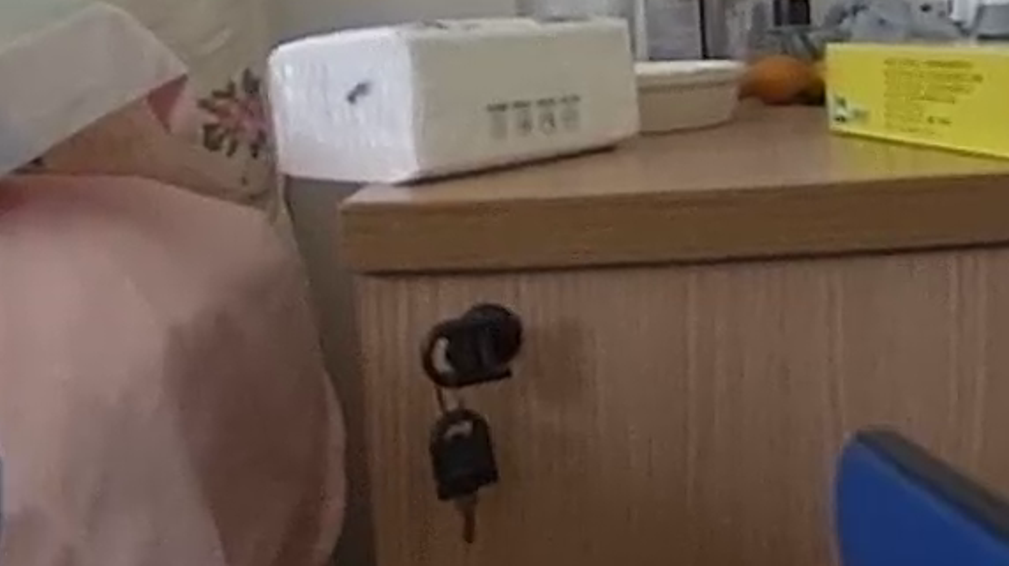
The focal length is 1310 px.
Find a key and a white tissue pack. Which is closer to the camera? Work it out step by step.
Key: pixel (468, 462), depth ≈ 44.7 cm
White tissue pack: pixel (455, 99), depth ≈ 50.7 cm
Depths: 44.7 < 50.7
Closer to the camera: key
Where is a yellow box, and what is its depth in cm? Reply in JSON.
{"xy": [985, 99], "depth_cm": 46.0}
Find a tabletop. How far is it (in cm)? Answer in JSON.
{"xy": [888, 178], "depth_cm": 43.3}
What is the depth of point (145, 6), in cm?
77.7
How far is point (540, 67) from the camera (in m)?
0.540
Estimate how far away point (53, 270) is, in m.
0.495
